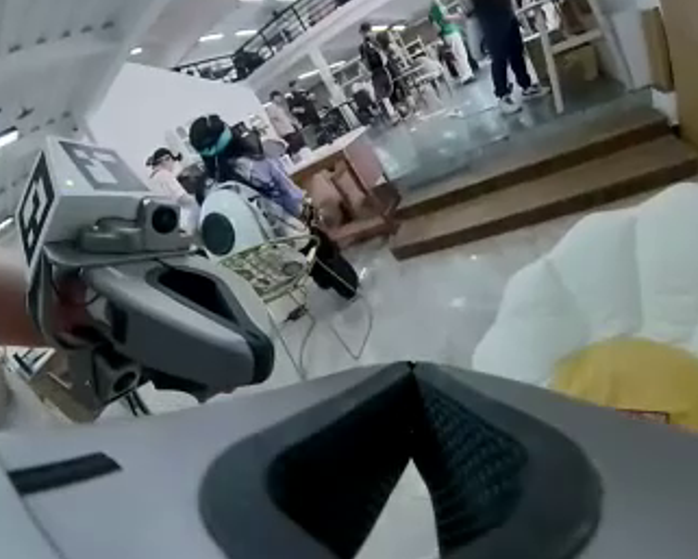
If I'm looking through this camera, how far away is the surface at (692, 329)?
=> roughly 53.0 centimeters
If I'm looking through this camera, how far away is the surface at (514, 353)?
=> roughly 81.2 centimeters
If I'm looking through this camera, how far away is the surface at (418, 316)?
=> roughly 163.8 centimeters
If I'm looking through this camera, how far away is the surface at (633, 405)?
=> roughly 55.4 centimeters
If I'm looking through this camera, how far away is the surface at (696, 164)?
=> roughly 97.4 centimeters
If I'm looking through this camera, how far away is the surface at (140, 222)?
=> roughly 19.3 centimeters
